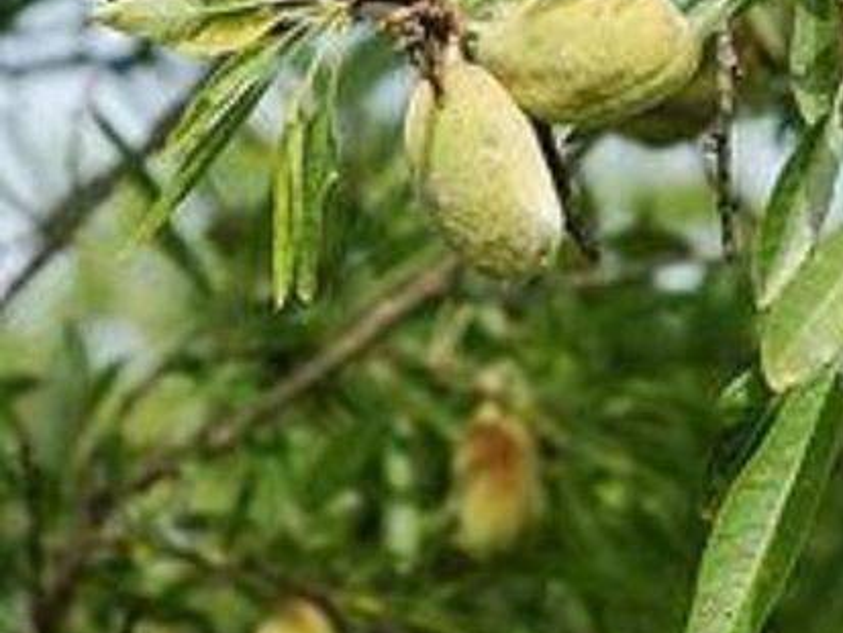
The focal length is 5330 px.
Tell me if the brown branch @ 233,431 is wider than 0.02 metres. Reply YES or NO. NO
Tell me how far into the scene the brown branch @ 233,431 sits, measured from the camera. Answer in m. About 1.483 metres
